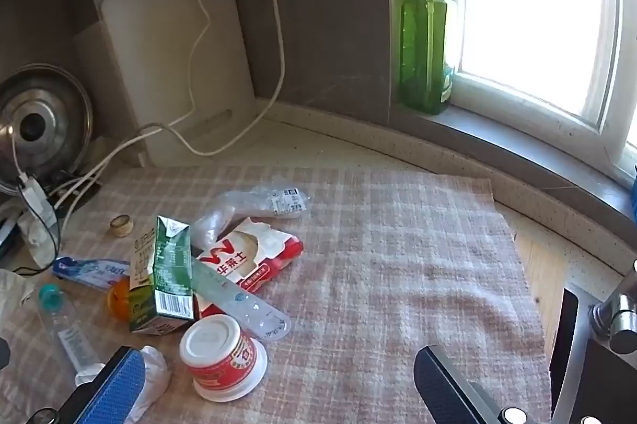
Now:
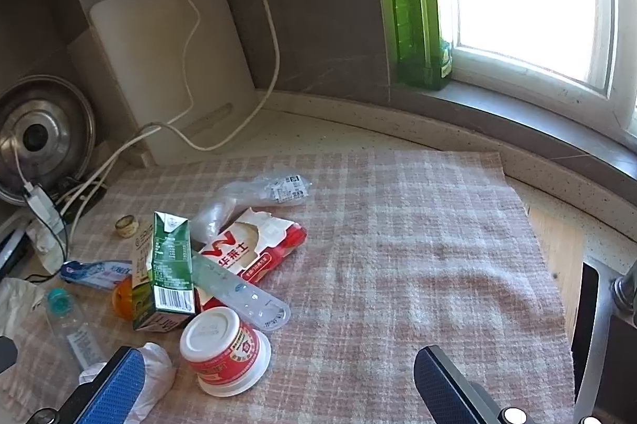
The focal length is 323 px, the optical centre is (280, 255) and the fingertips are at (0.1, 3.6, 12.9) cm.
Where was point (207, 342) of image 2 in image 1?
[208, 348]
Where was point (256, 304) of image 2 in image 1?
[257, 314]
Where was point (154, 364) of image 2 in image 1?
[152, 367]
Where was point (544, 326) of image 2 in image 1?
[525, 347]
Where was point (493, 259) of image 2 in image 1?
[479, 281]
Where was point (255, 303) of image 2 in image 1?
[256, 313]
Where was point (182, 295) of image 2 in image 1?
[181, 301]
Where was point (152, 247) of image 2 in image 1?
[154, 251]
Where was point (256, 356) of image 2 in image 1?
[253, 364]
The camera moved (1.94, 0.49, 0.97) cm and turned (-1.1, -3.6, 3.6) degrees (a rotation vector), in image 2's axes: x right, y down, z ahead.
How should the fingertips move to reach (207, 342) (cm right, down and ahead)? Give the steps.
In image 1: (208, 348)
Lens distortion: small
With the camera's turn undone = (208, 348) rotated by (1.1, 3.6, -3.6) degrees = (235, 344)
Disparity in x = 235 − 207 = 28 px
Pixels from centre = 235 − 280 = -45 px
Depth = (focal length × move right − pixels from centre × move ahead) / disparity = (323 × 1.94 − (-45) × 0.97) / 28 = (626.62 − (-43.65)) / 28 = 670.27 / 28 = 23.9 cm
Right of the camera ≈ -5.6 cm
Down from the camera ≈ 6.7 cm
From the fingertips = (right, down, depth) − fingertips = (-5.6, 6.7, 23.9) − (0.1, 3.6, 12.9) = (-5.7, 3.1, 11.0) cm
Would closing now pinch that exact spot? no
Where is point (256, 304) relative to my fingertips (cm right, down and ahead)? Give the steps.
In image 1: (257, 314)
Lens distortion: small
With the camera's turn undone = (257, 314) rotated by (1.1, 3.6, -3.6) degrees = (281, 308)
Disparity in x = 281 − 256 = 25 px
Pixels from centre = 281 − 280 = 1 px
Depth = (focal length × move right − pixels from centre × move ahead) / disparity = (323 × 1.94 − 1 × 0.97) / 25 = (626.62 − 0.97) / 25 = 625.65 / 25 = 25.0 cm
Right of the camera = (x − centre x) × depth / focal length = (256 − 280) × 25.0 / 323 = -1.9 cm
Down from the camera = (y − centre y) × depth / focal length = (304 − 255) × 25.0 / 323 = 3.8 cm
From the fingertips = (right, down, depth) − fingertips = (-1.9, 3.8, 25.0) − (0.1, 3.6, 12.9) = (-2.0, 0.2, 12.1) cm
Would closing now pinch that exact spot? no
